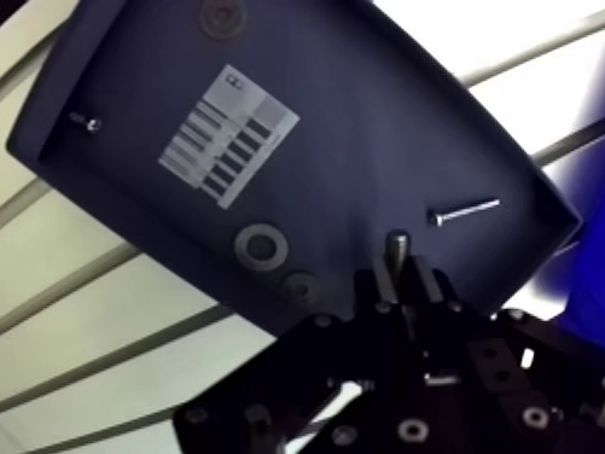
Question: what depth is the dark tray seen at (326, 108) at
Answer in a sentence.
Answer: Along the camera's viewing axis, the dark tray seen at (326, 108) is 17.9 cm out.

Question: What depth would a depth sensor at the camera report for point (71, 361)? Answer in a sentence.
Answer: As far as I can tell, point (71, 361) is 24.0 cm from the camera.

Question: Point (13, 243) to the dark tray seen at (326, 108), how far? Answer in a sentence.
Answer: The real-world distance between point (13, 243) and the dark tray seen at (326, 108) is approximately 17.1 cm.

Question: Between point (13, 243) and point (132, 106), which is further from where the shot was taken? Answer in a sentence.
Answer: Of point (132, 106) and point (13, 243), the camera is farther from point (13, 243).

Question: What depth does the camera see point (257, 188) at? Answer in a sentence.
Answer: The distance between the lens and point (257, 188) is 19.2 cm.

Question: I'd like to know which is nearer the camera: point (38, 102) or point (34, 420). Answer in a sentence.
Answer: Out of point (38, 102) and point (34, 420), closest to the camera is point (38, 102).

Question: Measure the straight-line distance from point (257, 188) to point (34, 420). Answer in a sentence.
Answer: Going straight from point (257, 188) to point (34, 420) covers 24.1 cm.

